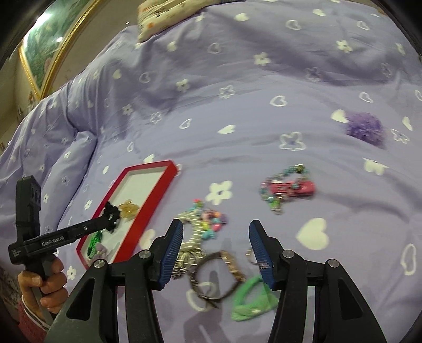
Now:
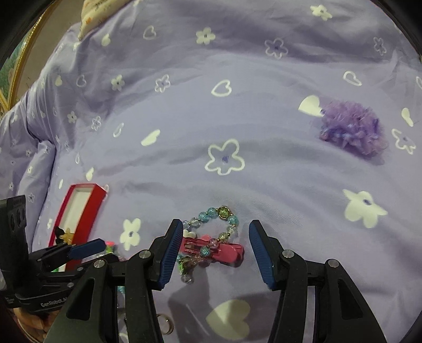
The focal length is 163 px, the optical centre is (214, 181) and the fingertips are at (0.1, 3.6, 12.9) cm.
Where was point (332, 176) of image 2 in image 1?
[357, 153]
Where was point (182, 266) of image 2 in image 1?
[275, 203]
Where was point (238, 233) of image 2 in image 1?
[311, 178]
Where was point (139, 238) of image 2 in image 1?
[231, 194]
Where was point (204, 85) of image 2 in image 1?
[264, 97]
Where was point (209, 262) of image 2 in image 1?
[292, 198]
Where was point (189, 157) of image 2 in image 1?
[266, 141]
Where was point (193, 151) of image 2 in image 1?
[269, 137]
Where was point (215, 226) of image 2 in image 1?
[295, 176]
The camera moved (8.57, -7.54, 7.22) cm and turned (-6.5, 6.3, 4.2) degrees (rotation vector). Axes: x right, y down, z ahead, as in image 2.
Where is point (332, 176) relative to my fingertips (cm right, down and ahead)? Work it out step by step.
Match in image 1: (357, 153)
Lens distortion: too large to triangulate
Estimated depth ≈ 11.4 cm
Right of the camera ≈ 10.3 cm
Down from the camera ≈ -0.4 cm
From the fingertips = (right, down, depth) − fingertips = (10.3, -0.4, 11.4) − (0.1, 3.6, 12.9) = (10.2, -4.0, -1.5) cm
Would the fingertips close on that exact spot? no
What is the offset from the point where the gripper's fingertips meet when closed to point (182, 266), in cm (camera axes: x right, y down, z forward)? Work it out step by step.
Match in image 1: (275, 203)
Lens distortion: too large to triangulate
Estimated depth ≈ 12.9 cm
Right of the camera ≈ -2.9 cm
Down from the camera ≈ 7.7 cm
From the fingertips = (right, down, depth) − fingertips = (-2.9, 7.7, 12.9) − (0.1, 3.6, 12.9) = (-3.0, 4.1, 0.0) cm
Would the fingertips close on that exact spot? no
